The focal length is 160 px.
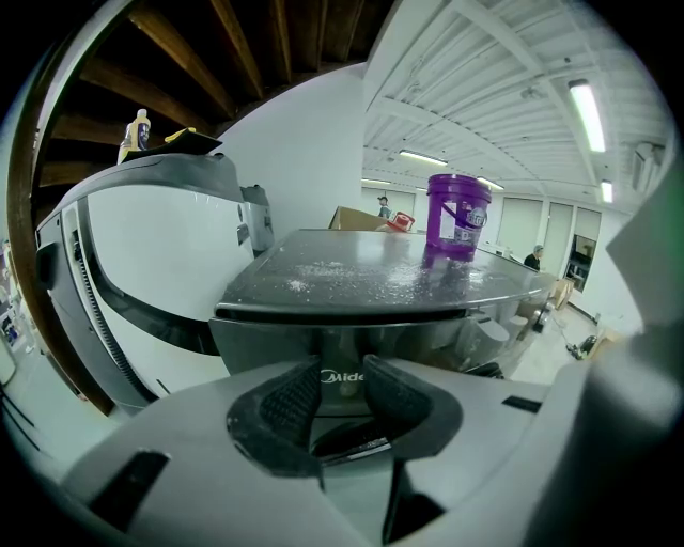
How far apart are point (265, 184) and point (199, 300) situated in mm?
1316

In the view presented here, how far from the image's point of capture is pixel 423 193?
5247 mm

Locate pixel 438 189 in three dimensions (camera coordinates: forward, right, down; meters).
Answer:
(0.329, 0.237, -0.210)

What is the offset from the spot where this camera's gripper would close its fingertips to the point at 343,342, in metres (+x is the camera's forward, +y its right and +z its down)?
(-0.004, -0.006, -0.008)

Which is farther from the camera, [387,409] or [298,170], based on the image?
[298,170]

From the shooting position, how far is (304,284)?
5.75 inches

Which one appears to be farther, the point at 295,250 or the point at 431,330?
the point at 295,250

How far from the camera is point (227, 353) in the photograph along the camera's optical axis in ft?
0.35

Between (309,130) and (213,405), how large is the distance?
5.925ft

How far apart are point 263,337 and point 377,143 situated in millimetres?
4473

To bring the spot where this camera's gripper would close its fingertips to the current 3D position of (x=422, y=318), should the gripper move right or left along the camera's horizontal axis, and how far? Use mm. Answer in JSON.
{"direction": "right", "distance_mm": 54}

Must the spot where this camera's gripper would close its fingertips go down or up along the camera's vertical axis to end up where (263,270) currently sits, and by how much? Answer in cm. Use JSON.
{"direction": "up", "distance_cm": 5.9}

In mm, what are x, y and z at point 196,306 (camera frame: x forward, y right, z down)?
(268, -302, 63)

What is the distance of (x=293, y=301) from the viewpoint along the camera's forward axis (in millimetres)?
118

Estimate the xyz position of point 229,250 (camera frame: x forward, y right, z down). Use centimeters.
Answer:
(36.0, -28.3, -6.5)

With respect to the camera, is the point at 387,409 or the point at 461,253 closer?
the point at 387,409

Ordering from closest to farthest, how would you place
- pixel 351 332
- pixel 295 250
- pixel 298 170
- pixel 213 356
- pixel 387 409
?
pixel 387 409, pixel 351 332, pixel 295 250, pixel 213 356, pixel 298 170

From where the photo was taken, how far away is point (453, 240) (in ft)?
1.11

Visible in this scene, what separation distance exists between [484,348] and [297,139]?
5.766 ft

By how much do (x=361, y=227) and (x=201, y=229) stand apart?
38.66 inches

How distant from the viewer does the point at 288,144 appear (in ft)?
3.81

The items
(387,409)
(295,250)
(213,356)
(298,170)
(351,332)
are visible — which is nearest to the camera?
(387,409)

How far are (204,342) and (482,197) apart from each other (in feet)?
2.34

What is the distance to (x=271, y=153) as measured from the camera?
114.8cm

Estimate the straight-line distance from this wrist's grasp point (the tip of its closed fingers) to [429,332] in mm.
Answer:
60

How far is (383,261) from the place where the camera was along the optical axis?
7.56 inches

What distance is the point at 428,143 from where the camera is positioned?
267.4cm
